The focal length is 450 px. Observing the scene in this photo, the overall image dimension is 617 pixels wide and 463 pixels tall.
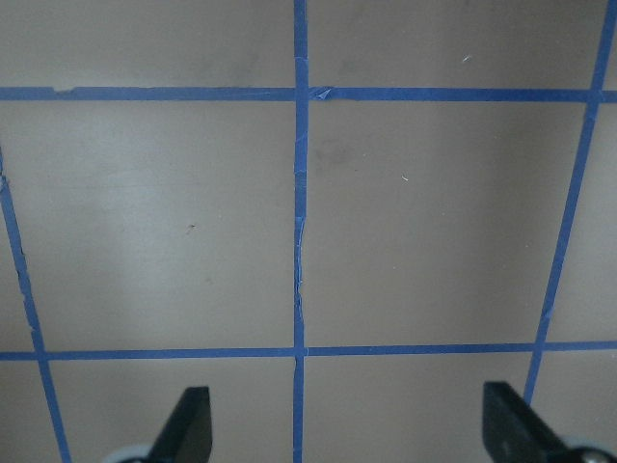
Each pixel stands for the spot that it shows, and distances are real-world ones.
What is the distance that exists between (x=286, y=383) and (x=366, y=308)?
111mm

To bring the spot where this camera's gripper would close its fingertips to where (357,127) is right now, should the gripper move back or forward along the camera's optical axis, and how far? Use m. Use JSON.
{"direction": "forward", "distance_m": 0.198}

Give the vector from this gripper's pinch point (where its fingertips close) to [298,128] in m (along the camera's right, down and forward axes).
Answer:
(-0.021, -0.141, 0.196)

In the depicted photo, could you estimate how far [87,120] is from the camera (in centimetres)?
34.7

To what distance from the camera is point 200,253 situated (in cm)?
38.9

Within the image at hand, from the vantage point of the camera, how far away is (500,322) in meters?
0.427

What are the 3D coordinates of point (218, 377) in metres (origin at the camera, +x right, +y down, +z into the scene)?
(-0.089, 0.140, 0.434)

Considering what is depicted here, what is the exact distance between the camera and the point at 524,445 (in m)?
0.116

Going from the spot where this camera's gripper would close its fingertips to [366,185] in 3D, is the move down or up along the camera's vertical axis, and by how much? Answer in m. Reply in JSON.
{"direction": "up", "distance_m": 0.098}

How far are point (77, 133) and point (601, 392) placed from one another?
552 millimetres

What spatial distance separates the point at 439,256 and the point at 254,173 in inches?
7.04

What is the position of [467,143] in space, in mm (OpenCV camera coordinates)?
(129, -74, 367)

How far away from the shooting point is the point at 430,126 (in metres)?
0.361

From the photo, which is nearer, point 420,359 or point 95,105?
point 95,105

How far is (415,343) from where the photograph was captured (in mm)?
431

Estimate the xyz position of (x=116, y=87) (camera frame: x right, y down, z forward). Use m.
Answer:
(-0.147, -0.111, 0.340)

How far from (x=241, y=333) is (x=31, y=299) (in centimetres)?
18.8

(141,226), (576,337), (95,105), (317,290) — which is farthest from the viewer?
(576,337)

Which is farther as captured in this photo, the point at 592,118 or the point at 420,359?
the point at 420,359

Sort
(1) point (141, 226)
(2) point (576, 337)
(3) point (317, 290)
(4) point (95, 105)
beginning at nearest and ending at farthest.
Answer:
(4) point (95, 105) → (1) point (141, 226) → (3) point (317, 290) → (2) point (576, 337)

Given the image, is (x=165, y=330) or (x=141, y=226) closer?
(x=141, y=226)

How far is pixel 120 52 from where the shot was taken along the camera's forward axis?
332 mm

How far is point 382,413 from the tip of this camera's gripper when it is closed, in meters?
0.329

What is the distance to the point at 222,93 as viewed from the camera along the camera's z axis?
13.56 inches

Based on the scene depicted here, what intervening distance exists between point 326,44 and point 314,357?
0.278 metres

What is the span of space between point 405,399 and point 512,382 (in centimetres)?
10.9

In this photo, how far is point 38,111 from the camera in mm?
343
